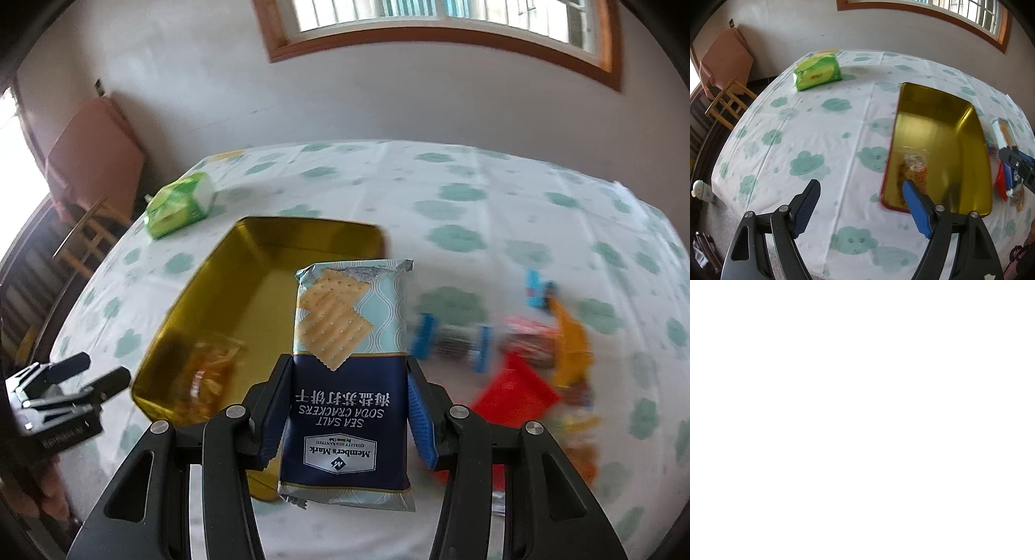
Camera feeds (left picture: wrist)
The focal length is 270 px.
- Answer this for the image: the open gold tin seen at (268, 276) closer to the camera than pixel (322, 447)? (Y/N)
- N
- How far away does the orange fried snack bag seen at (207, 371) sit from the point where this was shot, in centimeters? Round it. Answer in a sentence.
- In camera coordinates, the orange fried snack bag seen at (207, 371) has a depth of 21 centimeters.
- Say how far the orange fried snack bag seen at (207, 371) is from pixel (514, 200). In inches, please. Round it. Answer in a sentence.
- The vector from the orange fried snack bag seen at (207, 371) to pixel (514, 200) has a length of 17 inches.
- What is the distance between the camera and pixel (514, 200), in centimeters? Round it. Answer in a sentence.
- The distance from the camera to pixel (514, 200) is 30 centimeters.
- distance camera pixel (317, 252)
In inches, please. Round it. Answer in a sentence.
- From the viewpoint of this photo, pixel (317, 252) is 11 inches away.
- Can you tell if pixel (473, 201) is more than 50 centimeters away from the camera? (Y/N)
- N
